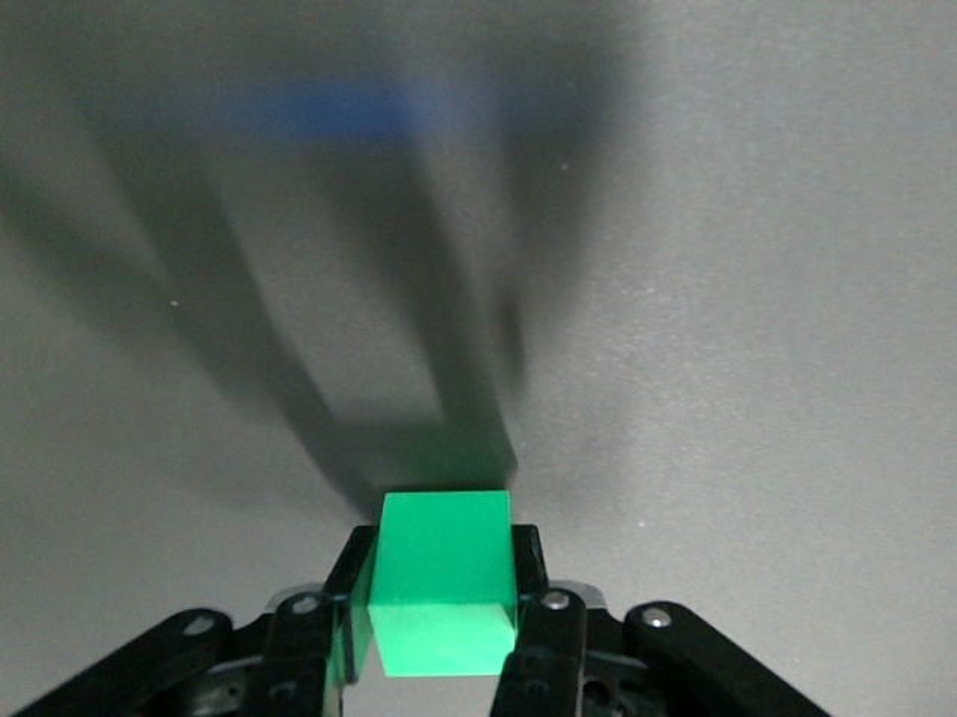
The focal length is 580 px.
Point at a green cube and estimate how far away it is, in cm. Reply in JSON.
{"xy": [443, 578], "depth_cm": 13.5}
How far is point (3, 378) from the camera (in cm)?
13.9
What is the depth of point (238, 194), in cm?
11.3
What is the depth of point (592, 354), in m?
0.135
